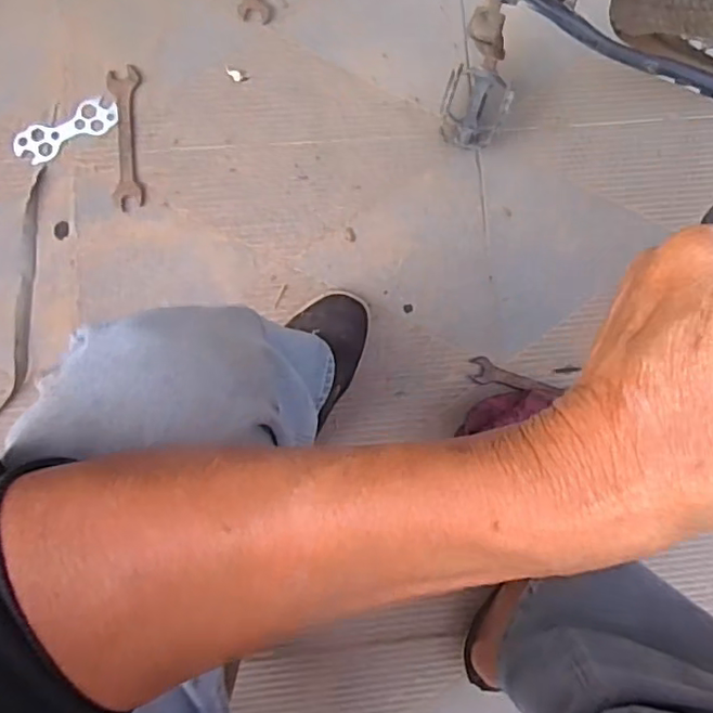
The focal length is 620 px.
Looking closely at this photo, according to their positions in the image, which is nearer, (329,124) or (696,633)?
(696,633)

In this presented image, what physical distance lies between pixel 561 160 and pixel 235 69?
425 millimetres

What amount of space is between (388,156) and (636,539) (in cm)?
64.9

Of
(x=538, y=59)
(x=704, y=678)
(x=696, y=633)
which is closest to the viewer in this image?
(x=704, y=678)

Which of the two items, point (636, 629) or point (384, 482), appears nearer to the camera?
point (384, 482)

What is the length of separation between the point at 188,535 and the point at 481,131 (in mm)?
629

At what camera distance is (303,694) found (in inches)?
29.28

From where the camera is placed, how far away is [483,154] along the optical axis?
0.73 metres

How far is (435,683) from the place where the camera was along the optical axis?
2.475 feet

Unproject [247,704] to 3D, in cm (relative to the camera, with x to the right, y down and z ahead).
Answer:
(-10.9, 35.8, 71.6)

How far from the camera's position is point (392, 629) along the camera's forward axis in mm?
765

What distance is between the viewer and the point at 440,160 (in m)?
0.74

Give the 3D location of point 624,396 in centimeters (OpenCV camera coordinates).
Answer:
(7.1, 1.0, 16.0)

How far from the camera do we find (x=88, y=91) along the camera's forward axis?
74.5cm

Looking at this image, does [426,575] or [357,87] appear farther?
[357,87]

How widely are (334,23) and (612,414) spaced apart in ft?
2.38

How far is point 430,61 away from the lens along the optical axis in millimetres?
729

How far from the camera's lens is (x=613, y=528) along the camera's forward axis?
0.522ft

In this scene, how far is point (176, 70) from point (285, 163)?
0.585 feet

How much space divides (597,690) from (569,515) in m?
0.31

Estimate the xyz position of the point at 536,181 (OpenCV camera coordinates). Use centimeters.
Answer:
(22.8, -22.2, 73.8)

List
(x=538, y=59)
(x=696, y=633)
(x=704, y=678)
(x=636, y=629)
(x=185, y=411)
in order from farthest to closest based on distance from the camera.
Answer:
(x=538, y=59) > (x=636, y=629) > (x=696, y=633) > (x=704, y=678) > (x=185, y=411)

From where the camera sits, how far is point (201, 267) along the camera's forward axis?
751mm
